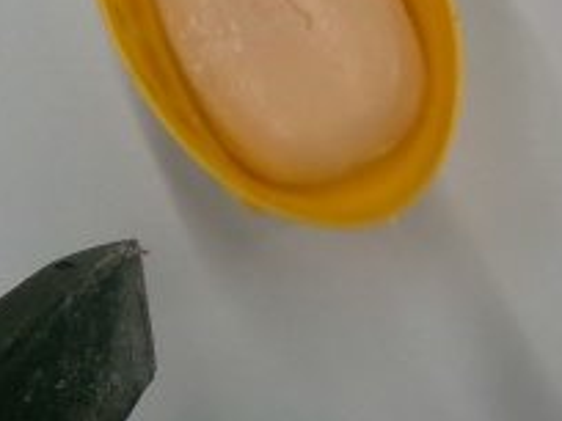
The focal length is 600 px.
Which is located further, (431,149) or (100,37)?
(100,37)

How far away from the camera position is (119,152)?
0.20 metres

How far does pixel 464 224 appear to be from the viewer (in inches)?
6.77

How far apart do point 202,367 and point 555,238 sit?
109 millimetres

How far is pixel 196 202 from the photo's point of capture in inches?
7.50

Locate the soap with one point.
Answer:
[285,34]

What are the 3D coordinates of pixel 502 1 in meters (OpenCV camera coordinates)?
(0.072, -0.069, 0.187)

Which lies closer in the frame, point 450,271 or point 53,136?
point 450,271

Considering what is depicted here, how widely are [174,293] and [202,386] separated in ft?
0.09

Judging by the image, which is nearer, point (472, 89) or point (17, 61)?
point (472, 89)

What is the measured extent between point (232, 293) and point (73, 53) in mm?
97

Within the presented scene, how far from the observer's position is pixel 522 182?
171 millimetres

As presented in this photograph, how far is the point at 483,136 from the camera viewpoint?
177 mm

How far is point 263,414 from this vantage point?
0.17 metres

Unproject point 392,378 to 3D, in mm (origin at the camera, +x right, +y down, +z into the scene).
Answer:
(32, 48, 166)

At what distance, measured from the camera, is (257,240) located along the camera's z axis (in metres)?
0.18

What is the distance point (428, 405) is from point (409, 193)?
0.06 m

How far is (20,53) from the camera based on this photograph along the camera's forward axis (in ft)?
0.71
